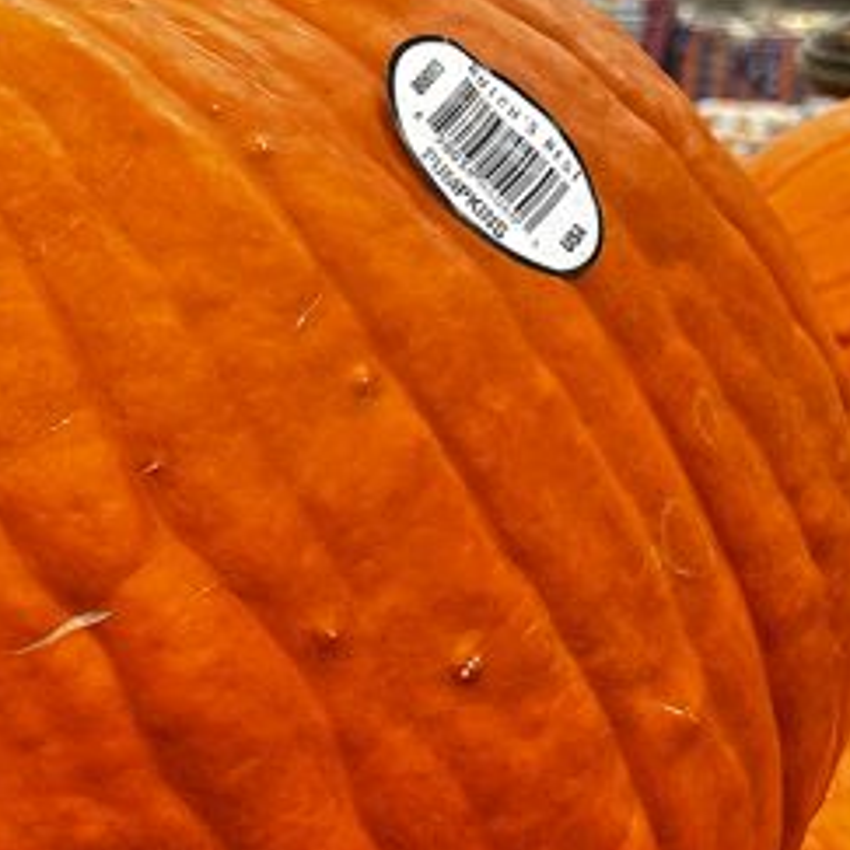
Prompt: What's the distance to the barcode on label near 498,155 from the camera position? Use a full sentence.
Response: Along the camera's viewing axis, the barcode on label near 498,155 is 57.4cm out.

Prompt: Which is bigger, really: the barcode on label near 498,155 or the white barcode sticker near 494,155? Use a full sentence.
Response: Comparing the barcode on label near 498,155 and the white barcode sticker near 494,155, the one that measures more along its longest axis is the white barcode sticker.

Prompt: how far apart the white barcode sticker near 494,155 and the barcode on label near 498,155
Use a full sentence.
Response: As the crow flies, the white barcode sticker near 494,155 to the barcode on label near 498,155 is 0.1cm.

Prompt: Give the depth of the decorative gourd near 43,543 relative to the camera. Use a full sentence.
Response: The decorative gourd near 43,543 lies at roughly 54.3cm from the camera.

